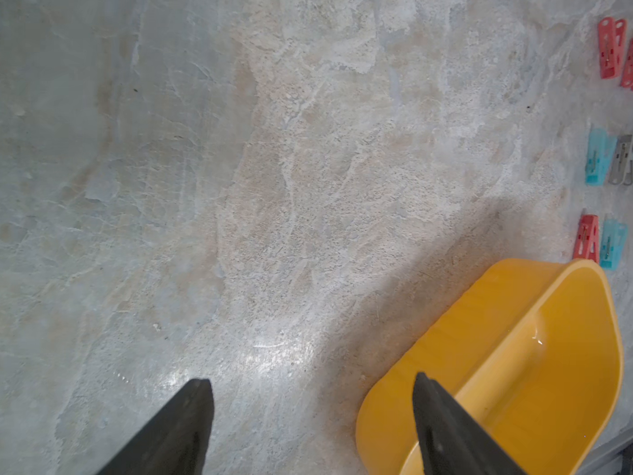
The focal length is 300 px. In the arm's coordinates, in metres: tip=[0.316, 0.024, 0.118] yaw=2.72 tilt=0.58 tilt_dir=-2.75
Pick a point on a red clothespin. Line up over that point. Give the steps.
Red clothespin: at (611, 28)
Where the gripper would land: (247, 289)
Gap right in the picture ≈ 0.380 m
Gap up in the picture ≈ 0.220 m
Picture right, in the arm's axes = (cos(yaw), sin(yaw)) = (cos(2.72), sin(2.72)) = (-0.912, 0.409)
Picture up, in the arm's axes = (-sin(yaw), cos(yaw)) = (-0.409, -0.912)
Move = gap right × picture right + gap up × picture up = 0.380 × (-0.912, 0.409) + 0.220 × (-0.409, -0.912) = (-0.437, -0.045) m
Goal = tip + move = (0.316, 0.024) + (-0.437, -0.045) = (-0.121, -0.021) m
Distance to move = √((-0.437)² + (-0.045)²) = 0.439 m
Lined up before moving (within 0.02 m)? 0.439 ≥ 0.02, so no
